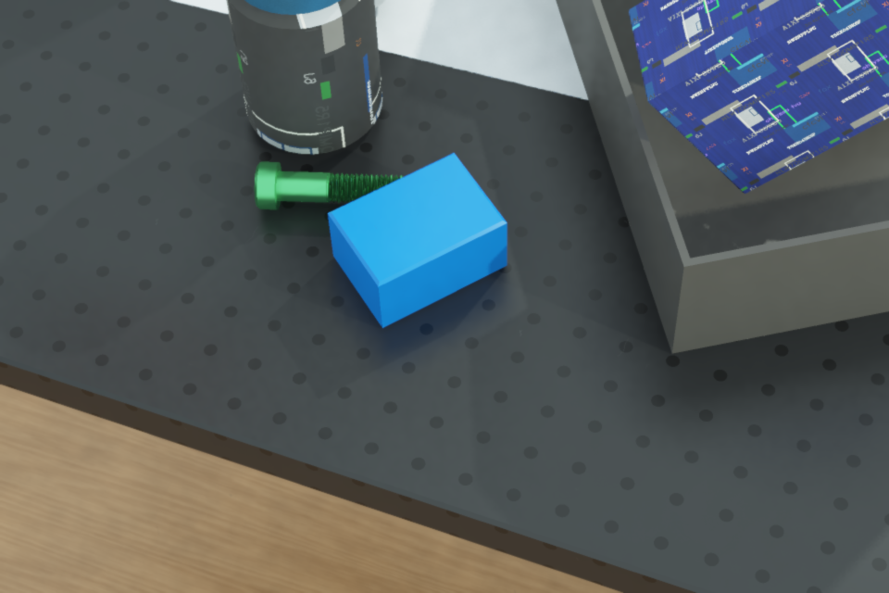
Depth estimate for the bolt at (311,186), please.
Maybe 95.7 centimetres.
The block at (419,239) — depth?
Somewhere near 91.1 centimetres.
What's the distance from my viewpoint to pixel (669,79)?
Roughly 85.0 centimetres from the viewpoint.
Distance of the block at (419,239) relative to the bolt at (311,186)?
roughly 7.8 centimetres
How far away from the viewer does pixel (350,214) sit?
Close to 92.1 centimetres.
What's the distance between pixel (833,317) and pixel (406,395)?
The distance is about 21.5 centimetres.
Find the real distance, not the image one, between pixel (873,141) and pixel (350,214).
Roughly 28.4 centimetres.
